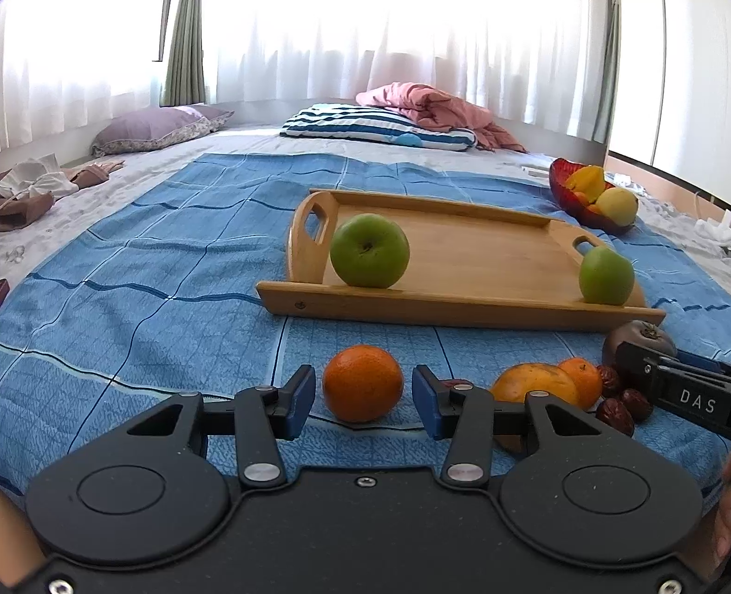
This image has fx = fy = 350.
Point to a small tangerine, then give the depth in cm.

(581, 374), 17.4 centimeters

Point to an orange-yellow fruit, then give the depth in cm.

(534, 383), 15.0 centimeters

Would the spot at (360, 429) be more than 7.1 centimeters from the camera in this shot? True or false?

True

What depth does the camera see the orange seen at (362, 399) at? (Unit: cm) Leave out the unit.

15.2

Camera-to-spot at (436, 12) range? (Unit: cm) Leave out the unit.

125.8

